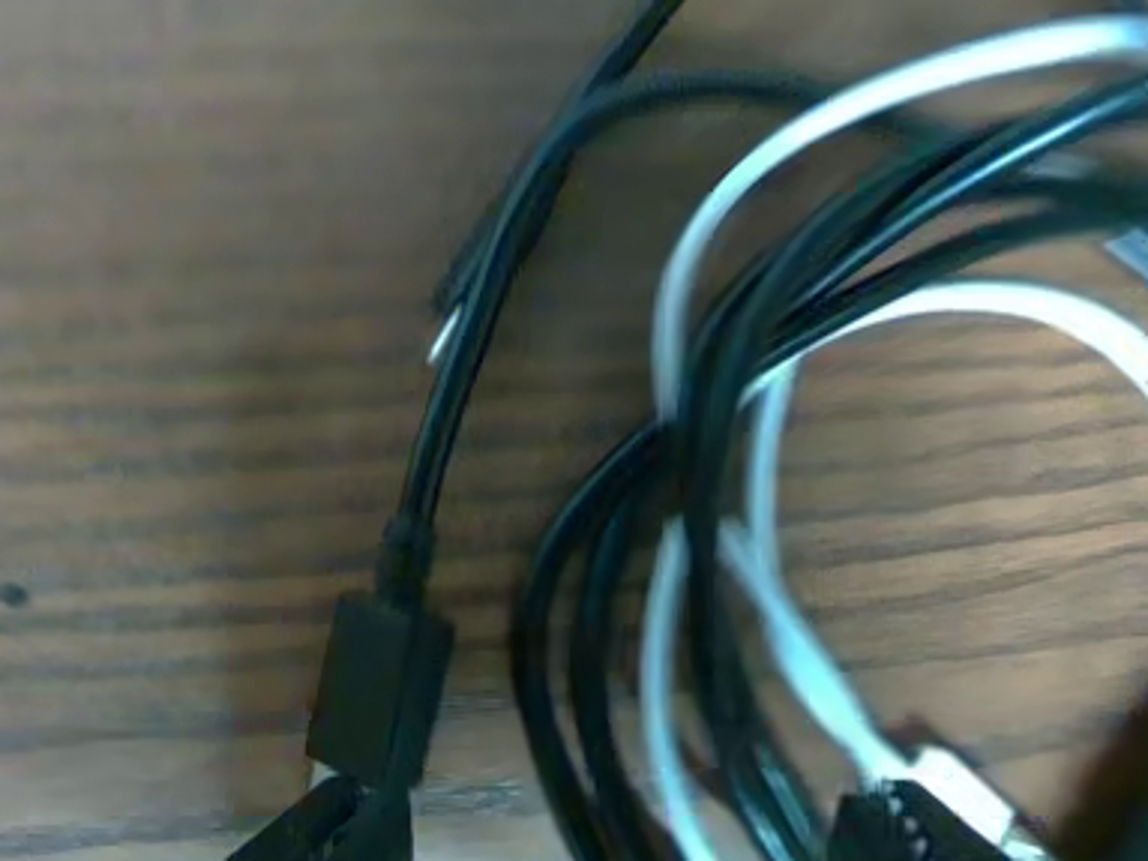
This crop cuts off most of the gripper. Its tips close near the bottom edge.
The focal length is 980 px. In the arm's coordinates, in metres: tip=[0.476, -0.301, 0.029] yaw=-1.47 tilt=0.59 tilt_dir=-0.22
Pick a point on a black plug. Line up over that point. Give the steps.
Black plug: at (379, 688)
Going straight down, the gripper lands at: (563, 776)
Gap right in the image ≈ -0.024 m
Gap up in the image ≈ 0.012 m
Image right, in the arm's axes = (cos(yaw), sin(yaw)) = (cos(-1.47), sin(-1.47)) = (0.101, -0.995)
Image up, in the arm's axes = (-sin(yaw), cos(yaw)) = (0.995, 0.101)
Move = gap right · image right + gap up · image up = -0.024 · (0.101, -0.995) + 0.012 · (0.995, 0.101) = (0.010, 0.025) m
New position = tip + move = (0.476, -0.301) + (0.010, 0.025) = (0.486, -0.276) m
Distance to move = √(0.010² + 0.025²) = 0.027 m
Lined up already (within 0.02 m)? 0.027 ≥ 0.02, so no
